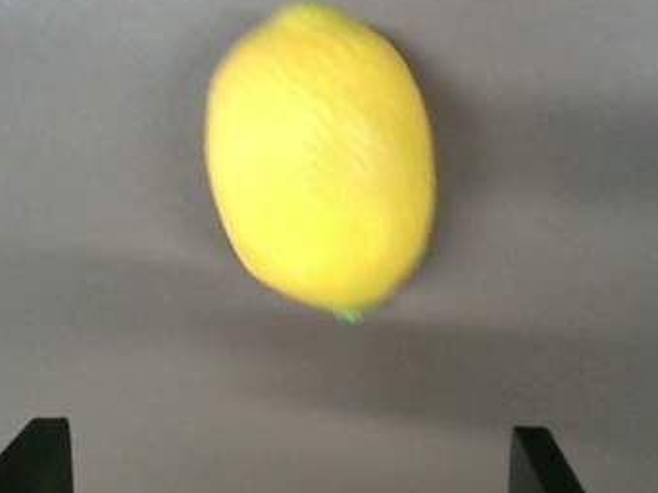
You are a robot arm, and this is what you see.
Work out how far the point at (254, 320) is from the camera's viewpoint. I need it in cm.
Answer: Around 26 centimeters
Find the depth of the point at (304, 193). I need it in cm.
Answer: Around 19 centimeters
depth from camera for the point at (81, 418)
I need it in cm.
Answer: Around 28 centimeters
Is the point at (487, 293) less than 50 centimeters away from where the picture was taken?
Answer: Yes
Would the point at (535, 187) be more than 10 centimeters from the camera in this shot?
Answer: Yes
